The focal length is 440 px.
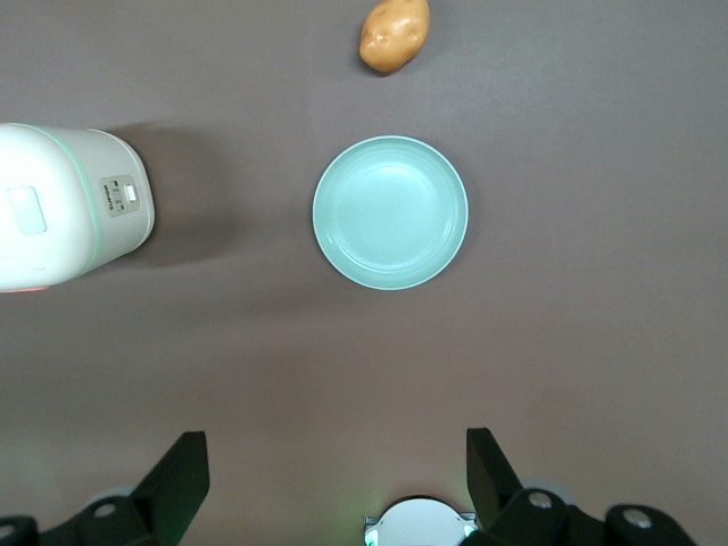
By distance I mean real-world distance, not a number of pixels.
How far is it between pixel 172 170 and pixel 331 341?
0.32 meters

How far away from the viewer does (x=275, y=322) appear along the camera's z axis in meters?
0.63

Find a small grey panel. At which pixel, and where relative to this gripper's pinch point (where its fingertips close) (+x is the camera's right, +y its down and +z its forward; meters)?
[123,196], offset (-0.274, -0.143, 0.347)

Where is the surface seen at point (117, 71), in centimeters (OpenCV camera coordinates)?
(-31.6, -25.5, 54.5)

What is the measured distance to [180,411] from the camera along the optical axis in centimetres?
68.4

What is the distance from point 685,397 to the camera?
25.27 inches

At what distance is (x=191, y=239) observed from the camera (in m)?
0.60

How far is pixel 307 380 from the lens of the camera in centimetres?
65.8

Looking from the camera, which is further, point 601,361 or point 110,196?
point 601,361

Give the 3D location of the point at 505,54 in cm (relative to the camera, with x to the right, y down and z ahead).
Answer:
(16.4, -26.4, 52.2)

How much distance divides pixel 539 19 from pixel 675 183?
0.27m

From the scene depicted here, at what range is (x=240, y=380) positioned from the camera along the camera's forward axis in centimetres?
66.3

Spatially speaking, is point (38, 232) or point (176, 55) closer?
point (38, 232)

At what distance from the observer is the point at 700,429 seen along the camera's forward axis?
2.151ft

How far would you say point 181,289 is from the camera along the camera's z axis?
2.052ft

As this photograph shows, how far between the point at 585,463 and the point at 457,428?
21.1cm

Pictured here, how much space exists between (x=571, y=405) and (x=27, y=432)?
0.86 m
